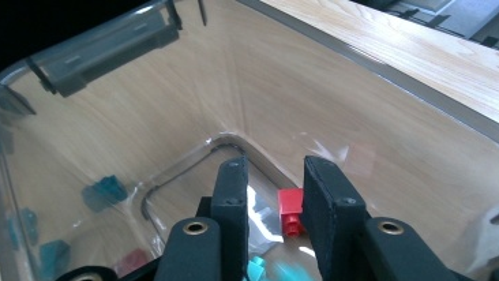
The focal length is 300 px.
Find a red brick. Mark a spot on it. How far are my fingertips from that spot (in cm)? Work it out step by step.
Where the fingertips would meet: pixel (274, 186), depth ≈ 11.2 cm
Red brick: pixel (291, 209), depth ≈ 19.7 cm
Forward = object depth − fingertip depth = 19.7 − 11.2 = 8.5 cm
Right of the fingertips ≈ 1.8 cm
Down from the fingertips ≈ 2.2 cm
Straight-line distance = √(forward² + right² + down²) = √(8.5² + 1.8² + 2.2²) = 9.0 cm
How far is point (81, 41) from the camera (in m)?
0.182
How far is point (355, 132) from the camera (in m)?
0.170
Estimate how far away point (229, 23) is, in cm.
20.2
